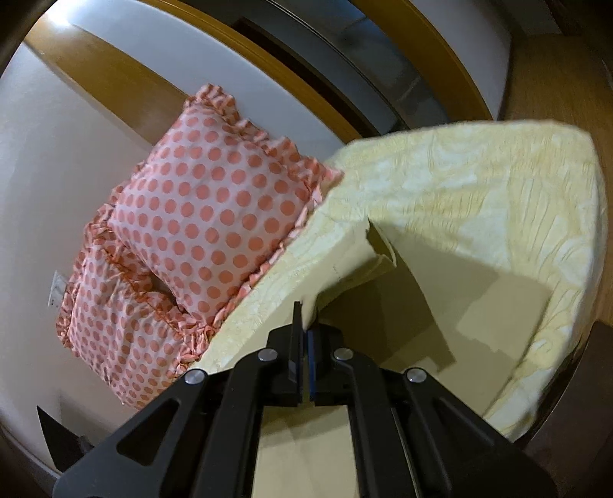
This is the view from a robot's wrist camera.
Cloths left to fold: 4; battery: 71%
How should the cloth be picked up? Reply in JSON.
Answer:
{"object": "cloth", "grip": "pinch a raised fold", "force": "gentle", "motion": "lift slowly"}
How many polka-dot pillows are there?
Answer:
There are two polka-dot pillows.
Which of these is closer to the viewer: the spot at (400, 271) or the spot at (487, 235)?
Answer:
The spot at (487, 235).
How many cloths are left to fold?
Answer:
There are 4 cloths left to fold.
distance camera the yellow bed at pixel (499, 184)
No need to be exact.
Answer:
14 centimetres.
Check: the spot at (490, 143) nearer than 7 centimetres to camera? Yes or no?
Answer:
No.
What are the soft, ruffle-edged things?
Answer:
Pillows
